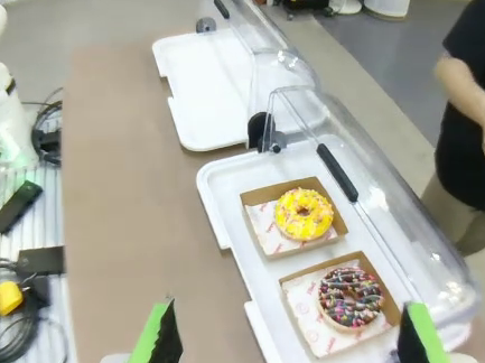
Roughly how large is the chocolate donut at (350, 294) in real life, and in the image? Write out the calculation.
True size ≈ 9.3 cm
Edge pixels: (318, 299), (383, 299)
Size in pixels = 383 - 318 = 65 px
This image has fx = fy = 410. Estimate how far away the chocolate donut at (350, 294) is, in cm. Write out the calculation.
Distance = focal length * true size / size in pixels = 410 * 9.3 / 65 = 58.7 cm
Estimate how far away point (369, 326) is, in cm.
53.1
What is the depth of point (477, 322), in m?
0.558
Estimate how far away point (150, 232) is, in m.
0.649
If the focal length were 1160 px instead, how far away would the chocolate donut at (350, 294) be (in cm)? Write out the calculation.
Distance = focal length * true size / size in pixels = 1160 * 9.3 / 65 = 166.0 cm
